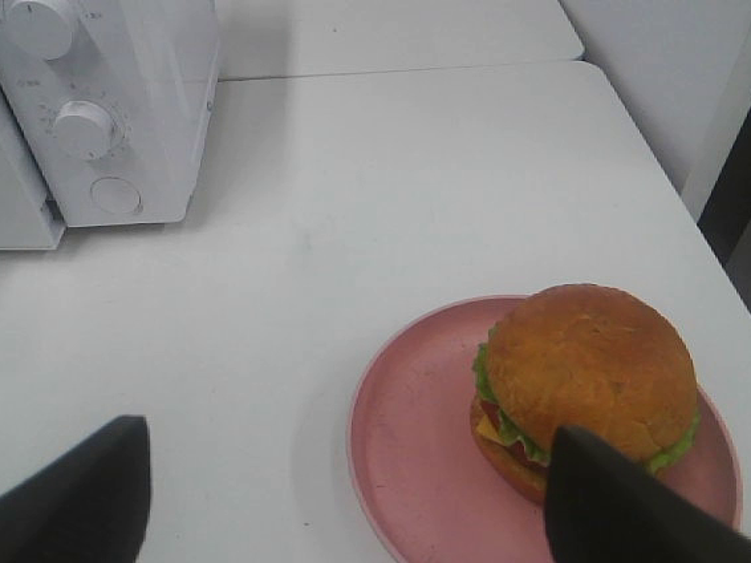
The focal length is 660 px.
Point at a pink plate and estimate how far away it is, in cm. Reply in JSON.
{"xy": [422, 465], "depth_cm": 35.5}
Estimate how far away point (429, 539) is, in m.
0.329
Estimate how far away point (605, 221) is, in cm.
50.1
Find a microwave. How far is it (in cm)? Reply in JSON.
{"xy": [105, 108], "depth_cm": 44.8}
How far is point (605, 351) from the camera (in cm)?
29.2
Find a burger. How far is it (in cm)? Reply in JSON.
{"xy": [588, 385], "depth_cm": 28.8}
